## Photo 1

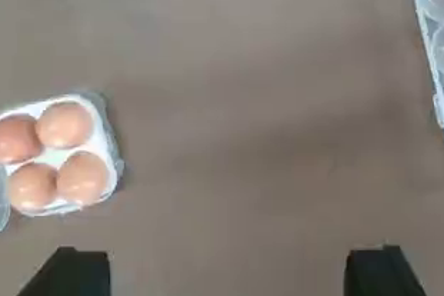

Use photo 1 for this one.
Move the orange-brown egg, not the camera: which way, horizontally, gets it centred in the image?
right
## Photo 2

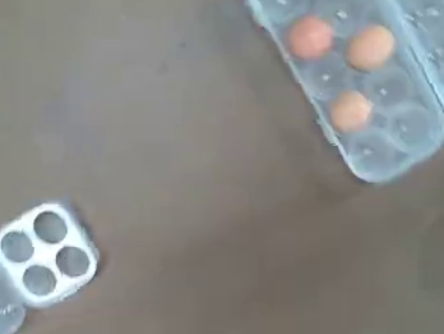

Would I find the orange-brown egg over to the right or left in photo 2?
right
